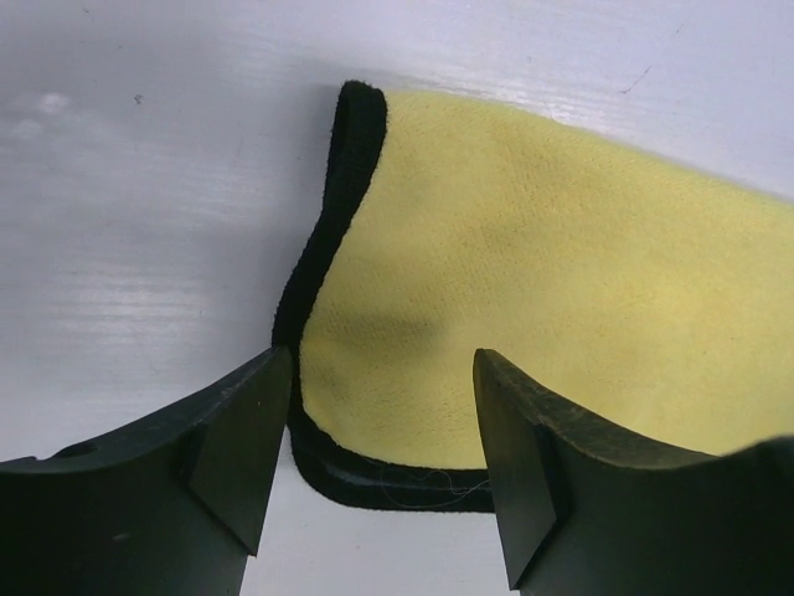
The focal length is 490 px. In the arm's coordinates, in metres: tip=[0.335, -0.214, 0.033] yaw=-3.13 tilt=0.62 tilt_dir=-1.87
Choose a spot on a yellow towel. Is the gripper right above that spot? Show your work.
Yellow towel: pixel (629, 276)
Where the gripper would land: (373, 339)
Gap right in the picture ≈ 0.097 m
Gap up in the picture ≈ 0.016 m
Picture right, in the arm's axes = (cos(yaw), sin(yaw)) = (cos(-3.13), sin(-3.13)) = (-1.000, -0.012)
Picture up, in the arm's axes = (-sin(yaw), cos(yaw)) = (0.012, -1.000)
Move = gap right · picture right + gap up · picture up = 0.097 · (-1.000, -0.012) + 0.016 · (0.012, -1.000) = (-0.097, -0.017) m
Goal = tip + move = (0.335, -0.214) + (-0.097, -0.017) = (0.238, -0.231) m
Length of the move = √((-0.097)² + (-0.017)²) = 0.098 m
Lined up (within 0.02 m)? 0.098 ≥ 0.02, so no
